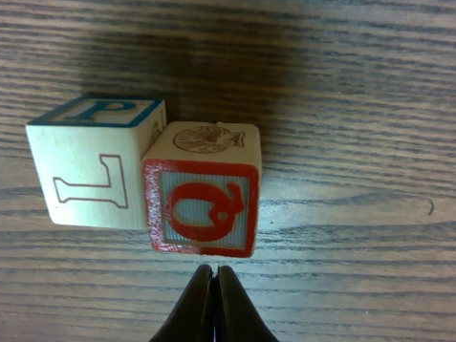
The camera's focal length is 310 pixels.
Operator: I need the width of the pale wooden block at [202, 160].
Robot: In reality, the pale wooden block at [202, 160] is 2.9 centimeters wide.
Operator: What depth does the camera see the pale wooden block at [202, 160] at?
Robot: The estimated depth of the pale wooden block at [202, 160] from the camera is 7.6 centimeters.
